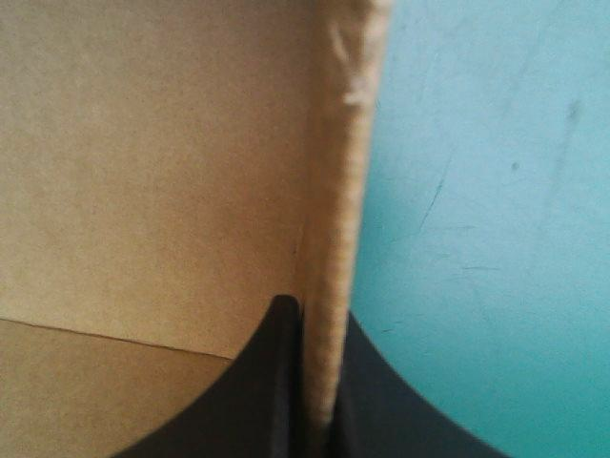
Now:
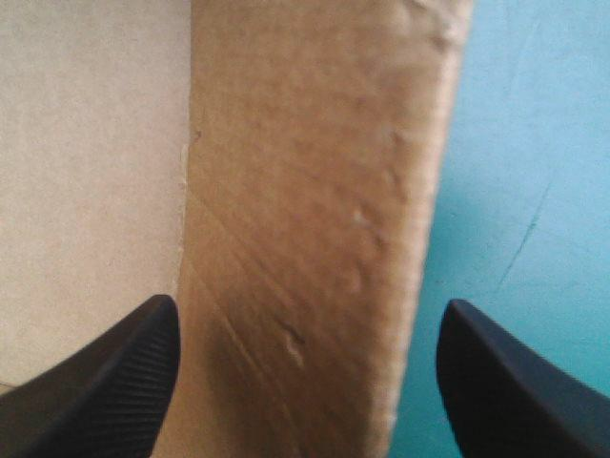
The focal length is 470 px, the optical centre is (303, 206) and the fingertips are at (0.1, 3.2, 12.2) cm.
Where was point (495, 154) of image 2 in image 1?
[414, 138]
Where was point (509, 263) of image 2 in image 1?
[426, 213]
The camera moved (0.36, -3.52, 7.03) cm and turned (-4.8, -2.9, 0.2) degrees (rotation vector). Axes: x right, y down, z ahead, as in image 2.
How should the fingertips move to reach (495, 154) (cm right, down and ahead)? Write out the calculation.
In image 1: (414, 138)
Lens distortion: small
Without the rotation = (414, 138) rotated by (4.8, 2.9, -0.2) degrees = (441, 96)
Shift in y = 96 - 154 = -58 px
Pixels from centre = 96 - 206 = -110 px
Depth = (focal length * move down - pixels from centre * move ahead) / shift = (470 * (-3.52) - (-110) * 7.03) / (-58) = (-1654.4 - (-773.3)) / (-58) = -881.1 / (-58) = 15.2 cm
Right of the camera = (x - centre x) * depth / focal length = (495 - 303) * 15.2 / 470 = 6.2 cm
Down from the camera = (y - centre y) * depth / focal length = (154 - 206) * 15.2 / 470 = -1.7 cm
Offset = (right, down, depth) - fingertips = (6.2, -1.7, 15.2) - (0.1, 3.2, 12.2) = (6.1, -4.9, 3.0) cm
Between the fingers? no
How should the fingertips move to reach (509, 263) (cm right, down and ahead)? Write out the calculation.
In image 1: (426, 213)
Lens distortion: small
Without the rotation = (426, 213) rotated by (4.8, 2.9, -0.2) degrees = (452, 173)
Shift in y = 173 - 263 = -90 px
Pixels from centre = 173 - 206 = -33 px
Depth = (focal length * move down - pixels from centre * move ahead) / shift = (470 * (-3.52) - (-33) * 7.03) / (-90) = (-1654.4 - (-231.99)) / (-90) = -1422.41 / (-90) = 15.8 cm
Right of the camera = (x - centre x) * depth / focal length = (509 - 303) * 15.8 / 470 = 6.9 cm
Down from the camera = (y - centre y) * depth / focal length = (263 - 206) * 15.8 / 470 = 1.9 cm
Offset = (right, down, depth) - fingertips = (6.9, 1.9, 15.8) - (0.1, 3.2, 12.2) = (6.8, -1.3, 3.6) cm
Between the fingers? no
